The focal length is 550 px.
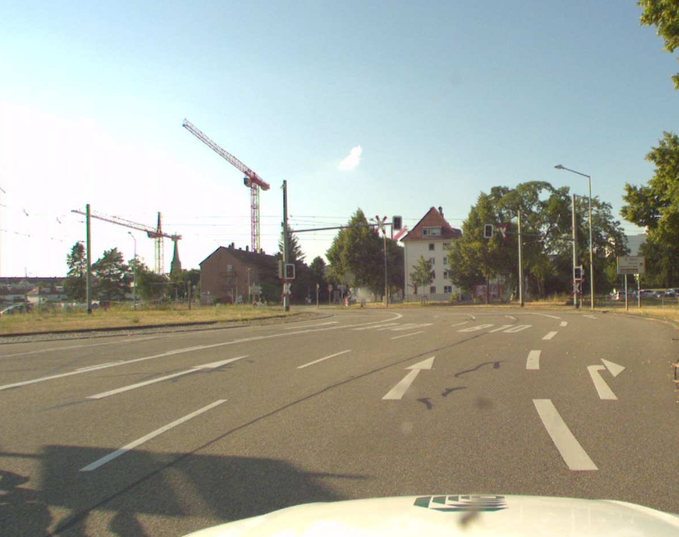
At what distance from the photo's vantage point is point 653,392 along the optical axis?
7.34m

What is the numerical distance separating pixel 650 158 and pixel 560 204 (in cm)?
3878

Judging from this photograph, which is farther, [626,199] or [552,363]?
[626,199]

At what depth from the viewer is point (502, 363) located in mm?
10891

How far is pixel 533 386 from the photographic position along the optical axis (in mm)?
8202

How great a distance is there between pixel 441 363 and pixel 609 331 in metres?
9.30

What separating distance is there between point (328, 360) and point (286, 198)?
26.8 m

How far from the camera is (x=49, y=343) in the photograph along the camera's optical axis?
62.0 ft

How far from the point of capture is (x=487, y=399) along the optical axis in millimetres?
7367

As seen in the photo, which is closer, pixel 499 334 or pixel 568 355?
pixel 568 355

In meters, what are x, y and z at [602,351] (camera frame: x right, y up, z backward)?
(6.19, -1.93, -12.04)

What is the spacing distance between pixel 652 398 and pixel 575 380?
164 cm

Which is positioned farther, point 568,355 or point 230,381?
point 568,355

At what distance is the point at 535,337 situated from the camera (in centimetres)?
1619

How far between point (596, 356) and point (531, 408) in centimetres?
545

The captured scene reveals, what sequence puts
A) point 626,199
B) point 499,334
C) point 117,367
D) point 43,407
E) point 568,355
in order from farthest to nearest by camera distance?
point 626,199 > point 499,334 > point 117,367 > point 568,355 > point 43,407

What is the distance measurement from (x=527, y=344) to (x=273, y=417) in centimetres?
916

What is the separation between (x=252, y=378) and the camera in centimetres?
1010

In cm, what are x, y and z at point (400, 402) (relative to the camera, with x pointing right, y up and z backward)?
(88, -182, -756)

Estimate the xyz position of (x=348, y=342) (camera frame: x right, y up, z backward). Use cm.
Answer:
(37, -212, -1637)

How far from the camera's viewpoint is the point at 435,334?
60.6ft

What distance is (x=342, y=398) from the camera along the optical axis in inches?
318

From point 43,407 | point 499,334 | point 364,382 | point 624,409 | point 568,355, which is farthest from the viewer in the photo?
point 499,334
